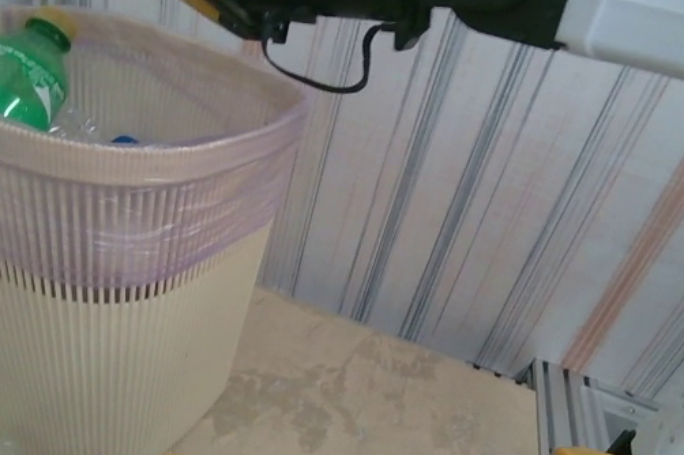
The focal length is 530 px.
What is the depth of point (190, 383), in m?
0.43
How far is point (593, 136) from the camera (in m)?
0.59
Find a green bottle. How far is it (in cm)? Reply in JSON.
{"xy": [15, 76], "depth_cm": 36.6}
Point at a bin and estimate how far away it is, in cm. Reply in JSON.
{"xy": [97, 264], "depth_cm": 29.3}
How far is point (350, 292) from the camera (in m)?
0.76
